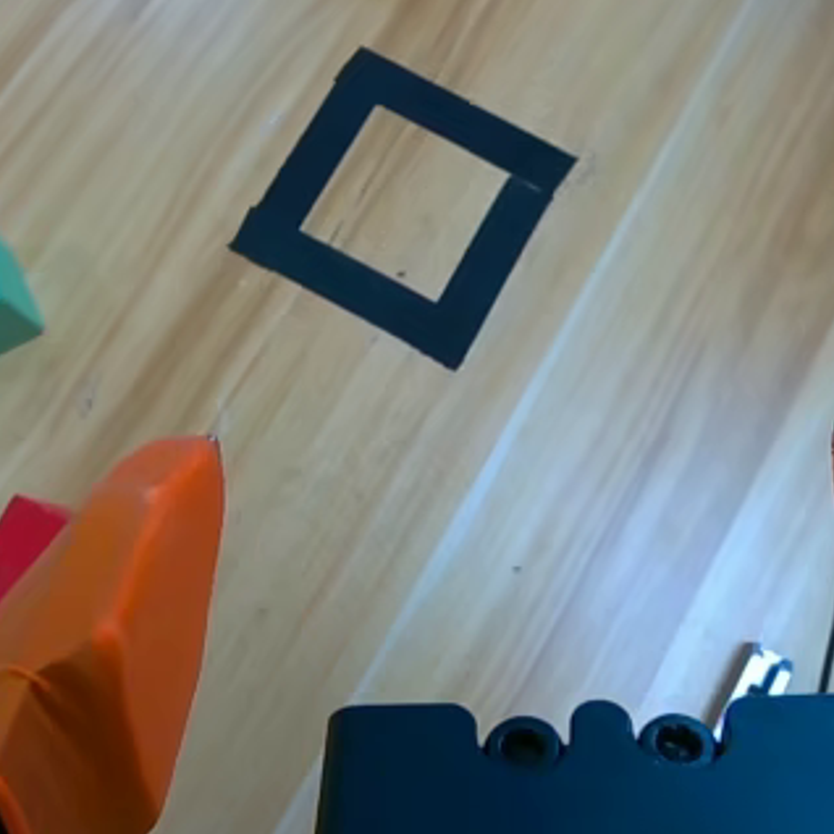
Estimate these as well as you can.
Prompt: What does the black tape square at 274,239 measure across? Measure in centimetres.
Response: ~10.1 centimetres

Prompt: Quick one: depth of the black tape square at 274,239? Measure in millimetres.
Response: ~408 millimetres

